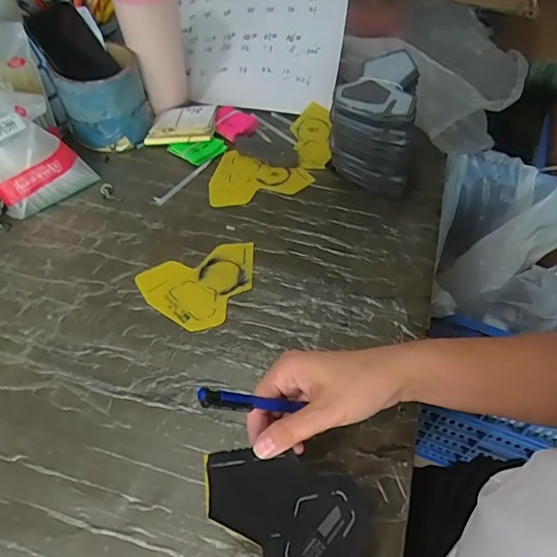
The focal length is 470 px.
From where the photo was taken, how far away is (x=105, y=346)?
474 mm

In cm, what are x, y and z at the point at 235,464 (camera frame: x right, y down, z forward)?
(-2.9, 12.9, 32.2)

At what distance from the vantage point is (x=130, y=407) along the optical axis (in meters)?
0.435

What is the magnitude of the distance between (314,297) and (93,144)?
14.81 inches

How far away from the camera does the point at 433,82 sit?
62.4 centimetres

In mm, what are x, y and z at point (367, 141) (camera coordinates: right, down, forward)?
(104, -159, 541)

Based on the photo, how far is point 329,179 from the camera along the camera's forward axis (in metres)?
0.624

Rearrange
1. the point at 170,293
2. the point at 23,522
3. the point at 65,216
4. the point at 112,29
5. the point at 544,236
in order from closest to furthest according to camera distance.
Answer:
the point at 23,522 < the point at 170,293 < the point at 65,216 < the point at 112,29 < the point at 544,236

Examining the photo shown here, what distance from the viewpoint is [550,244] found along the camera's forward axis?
2.852 feet

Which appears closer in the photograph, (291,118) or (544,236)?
(291,118)

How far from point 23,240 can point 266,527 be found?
0.434 m

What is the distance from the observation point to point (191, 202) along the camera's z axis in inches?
23.48

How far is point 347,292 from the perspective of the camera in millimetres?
509

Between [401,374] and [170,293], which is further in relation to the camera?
[170,293]

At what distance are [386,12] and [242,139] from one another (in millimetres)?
388

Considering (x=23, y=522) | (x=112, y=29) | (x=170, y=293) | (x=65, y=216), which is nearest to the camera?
(x=23, y=522)

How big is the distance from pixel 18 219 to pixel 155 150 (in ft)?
0.637

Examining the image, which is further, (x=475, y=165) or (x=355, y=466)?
(x=475, y=165)

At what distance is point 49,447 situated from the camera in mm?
412

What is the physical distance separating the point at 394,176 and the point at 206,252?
24.9 cm

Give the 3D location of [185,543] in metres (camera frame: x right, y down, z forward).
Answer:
(-0.072, 0.208, 0.365)

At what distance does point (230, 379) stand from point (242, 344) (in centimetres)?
3.9

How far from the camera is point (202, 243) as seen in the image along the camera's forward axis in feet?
1.815
